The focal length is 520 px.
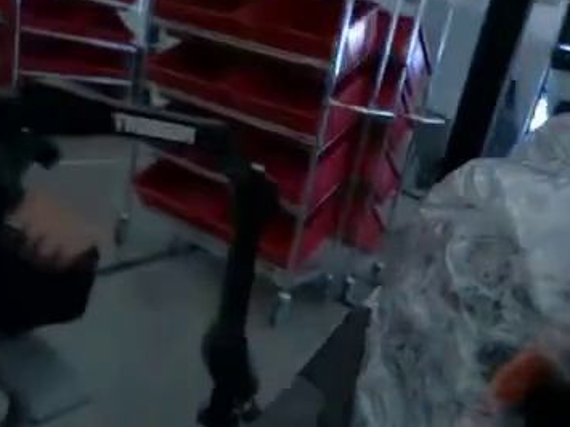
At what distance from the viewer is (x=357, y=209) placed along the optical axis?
2638 millimetres

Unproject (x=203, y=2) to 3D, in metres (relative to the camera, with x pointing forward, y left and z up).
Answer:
(2.370, 0.347, 0.916)

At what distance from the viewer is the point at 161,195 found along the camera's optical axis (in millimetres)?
3110

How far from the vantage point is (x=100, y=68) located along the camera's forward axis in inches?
110.25

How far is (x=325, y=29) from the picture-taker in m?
2.177

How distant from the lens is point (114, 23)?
2778 millimetres

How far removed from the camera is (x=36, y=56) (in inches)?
105.88

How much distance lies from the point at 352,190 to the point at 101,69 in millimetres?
1417

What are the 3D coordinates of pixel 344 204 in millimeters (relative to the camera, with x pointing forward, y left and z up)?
(2657, -310, 43)

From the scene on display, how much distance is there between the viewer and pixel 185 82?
7.736ft

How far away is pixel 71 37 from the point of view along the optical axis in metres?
2.716

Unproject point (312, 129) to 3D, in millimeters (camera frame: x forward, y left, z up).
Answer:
(2232, -122, 354)

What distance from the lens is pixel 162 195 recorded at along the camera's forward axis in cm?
311.0
